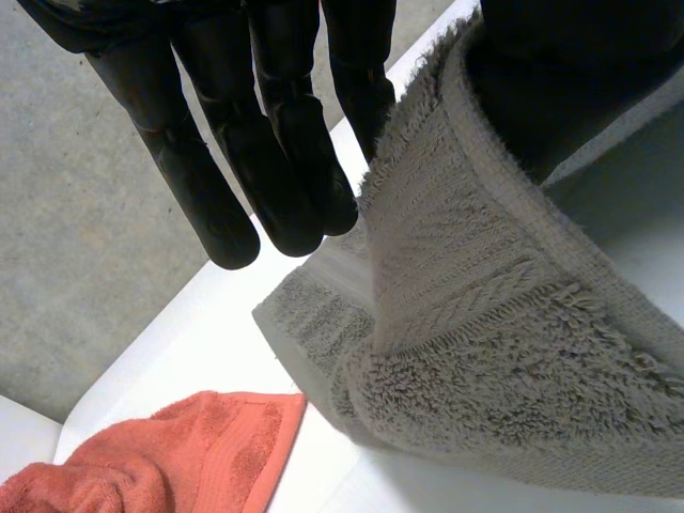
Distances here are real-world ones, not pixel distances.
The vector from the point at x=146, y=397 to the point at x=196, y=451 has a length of 20 cm.
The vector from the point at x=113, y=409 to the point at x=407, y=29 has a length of 79 cm.
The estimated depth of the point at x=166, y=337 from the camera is 58 cm.
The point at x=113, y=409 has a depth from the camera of 52 cm.
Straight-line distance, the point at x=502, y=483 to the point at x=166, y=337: 51 cm.
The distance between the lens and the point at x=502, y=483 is 17 cm.
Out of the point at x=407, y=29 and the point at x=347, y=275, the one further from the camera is the point at x=407, y=29.
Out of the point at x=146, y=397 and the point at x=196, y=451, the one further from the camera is the point at x=146, y=397.
